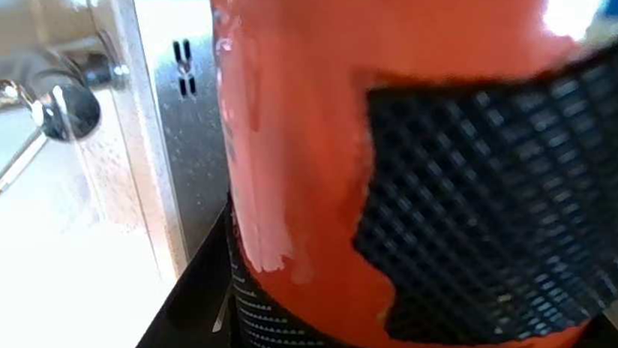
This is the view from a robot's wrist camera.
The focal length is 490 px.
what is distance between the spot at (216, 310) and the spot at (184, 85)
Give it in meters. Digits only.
0.364

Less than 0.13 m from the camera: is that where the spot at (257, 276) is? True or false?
true

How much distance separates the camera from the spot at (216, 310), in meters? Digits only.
0.089

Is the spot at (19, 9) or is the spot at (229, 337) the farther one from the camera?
spot at (19, 9)

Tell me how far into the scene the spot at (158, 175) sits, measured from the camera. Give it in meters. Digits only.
0.462

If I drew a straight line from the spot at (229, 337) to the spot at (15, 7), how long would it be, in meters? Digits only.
0.439

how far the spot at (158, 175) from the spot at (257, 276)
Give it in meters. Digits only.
0.414

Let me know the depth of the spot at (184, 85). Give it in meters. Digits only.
0.427

